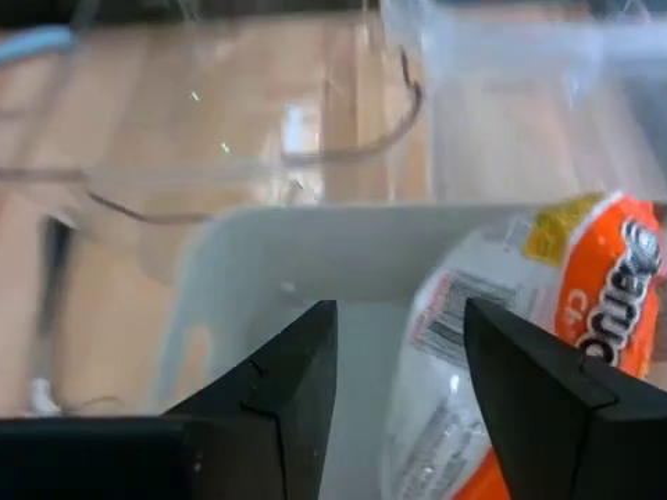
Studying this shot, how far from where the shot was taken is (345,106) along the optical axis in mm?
305

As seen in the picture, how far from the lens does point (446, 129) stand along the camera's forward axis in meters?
0.29

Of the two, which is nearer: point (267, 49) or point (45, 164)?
point (45, 164)

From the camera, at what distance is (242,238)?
184 millimetres

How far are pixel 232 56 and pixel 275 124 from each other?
0.275ft

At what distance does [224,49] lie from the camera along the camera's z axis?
1.149 feet

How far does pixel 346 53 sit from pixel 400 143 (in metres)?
0.10

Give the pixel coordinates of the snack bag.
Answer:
[609, 289]

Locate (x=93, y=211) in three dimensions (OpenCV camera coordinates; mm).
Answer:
(-146, -23, 286)

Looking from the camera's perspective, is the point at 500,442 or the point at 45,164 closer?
the point at 500,442

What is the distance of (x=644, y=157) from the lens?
0.849ft

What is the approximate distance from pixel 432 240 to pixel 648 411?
128 mm

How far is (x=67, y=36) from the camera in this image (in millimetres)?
373

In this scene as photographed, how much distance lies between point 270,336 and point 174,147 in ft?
0.51

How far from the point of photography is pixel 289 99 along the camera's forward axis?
31.5 centimetres

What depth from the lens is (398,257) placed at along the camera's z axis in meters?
0.19

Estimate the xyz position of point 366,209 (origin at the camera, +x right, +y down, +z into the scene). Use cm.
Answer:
(1.3, -1.6, 17.0)

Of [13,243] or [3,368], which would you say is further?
[13,243]
